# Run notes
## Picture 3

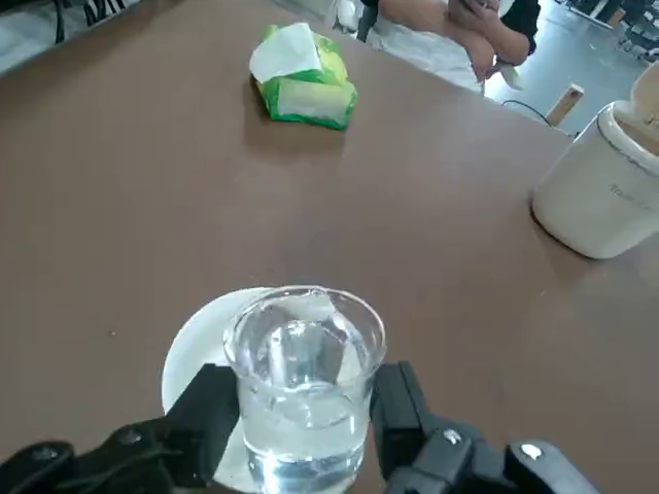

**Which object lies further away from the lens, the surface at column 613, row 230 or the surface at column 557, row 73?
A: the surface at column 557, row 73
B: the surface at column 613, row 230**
A

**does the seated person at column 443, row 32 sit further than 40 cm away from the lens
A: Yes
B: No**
A

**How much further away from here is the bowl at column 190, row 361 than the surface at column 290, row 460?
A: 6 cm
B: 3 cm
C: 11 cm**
C

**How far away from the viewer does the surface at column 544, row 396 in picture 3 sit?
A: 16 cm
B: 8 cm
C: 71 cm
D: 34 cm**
D

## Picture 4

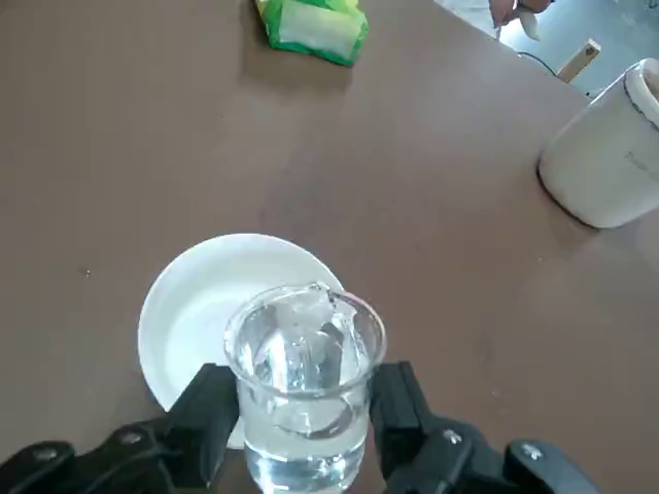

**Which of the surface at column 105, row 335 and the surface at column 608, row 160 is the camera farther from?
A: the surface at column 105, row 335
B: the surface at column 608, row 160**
B

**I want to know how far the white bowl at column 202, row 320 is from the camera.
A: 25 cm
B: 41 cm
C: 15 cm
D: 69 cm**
A

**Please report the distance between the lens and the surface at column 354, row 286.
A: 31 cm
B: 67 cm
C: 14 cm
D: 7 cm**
A

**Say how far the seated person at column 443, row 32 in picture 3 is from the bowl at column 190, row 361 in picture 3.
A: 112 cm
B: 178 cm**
A

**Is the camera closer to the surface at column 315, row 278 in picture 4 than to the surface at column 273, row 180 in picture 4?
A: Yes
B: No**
A

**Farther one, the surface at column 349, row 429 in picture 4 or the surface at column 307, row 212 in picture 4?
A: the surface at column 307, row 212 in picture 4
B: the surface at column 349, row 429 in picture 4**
A

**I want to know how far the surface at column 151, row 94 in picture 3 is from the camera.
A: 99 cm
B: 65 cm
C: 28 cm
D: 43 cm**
D

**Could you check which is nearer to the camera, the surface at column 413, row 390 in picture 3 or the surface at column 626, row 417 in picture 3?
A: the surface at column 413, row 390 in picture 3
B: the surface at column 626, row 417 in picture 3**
A

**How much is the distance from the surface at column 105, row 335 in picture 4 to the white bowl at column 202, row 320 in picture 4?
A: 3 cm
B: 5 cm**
B

